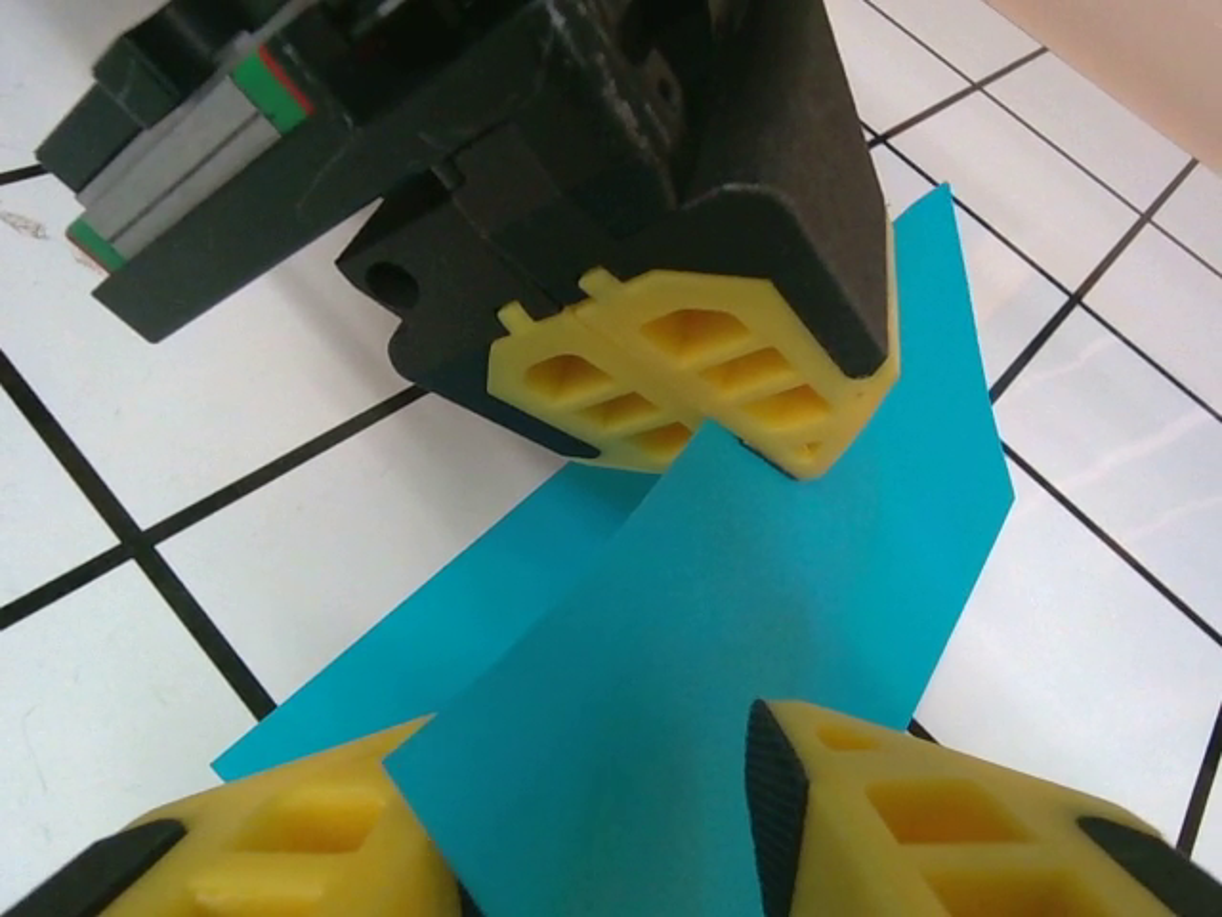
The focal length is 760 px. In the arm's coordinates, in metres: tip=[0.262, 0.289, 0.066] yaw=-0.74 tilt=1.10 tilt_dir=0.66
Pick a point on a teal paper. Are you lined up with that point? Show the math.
Teal paper: pixel (401, 673)
Going straight down, the gripper lands at: (534, 825)
Offset right in the image: about -0.027 m
Offset up in the image: about 0.025 m
Image right, in the arm's axes = (cos(yaw), sin(yaw)) = (cos(-0.74), sin(-0.74)) = (0.738, -0.674)
Image up, in the arm's axes = (-sin(yaw), cos(yaw)) = (0.674, 0.738)
Move = offset right * image right + offset up * image up = -0.027 * (0.738, -0.674) + 0.025 * (0.674, 0.738) = (-0.003, 0.037) m
Target = tip + move = (0.262, 0.289) + (-0.003, 0.037) = (0.259, 0.326) m
Length of the move = sqrt((-0.003)^2 + 0.037^2) = 0.037 m
Lined up (within 0.02 m)? 0.037 >= 0.02, so no
